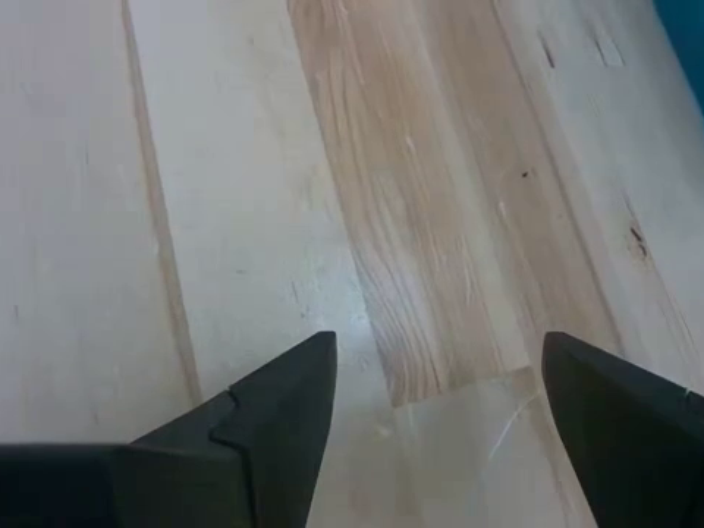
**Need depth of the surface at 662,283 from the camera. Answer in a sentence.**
That's 15.4 cm.

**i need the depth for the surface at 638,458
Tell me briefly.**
Roughly 6.8 cm from the viewpoint.

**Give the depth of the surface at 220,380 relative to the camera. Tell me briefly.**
Around 11.4 cm.

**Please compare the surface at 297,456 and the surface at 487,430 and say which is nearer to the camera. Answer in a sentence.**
The surface at 297,456 is nearer.

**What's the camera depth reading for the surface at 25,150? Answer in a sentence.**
It's 12.0 cm away.

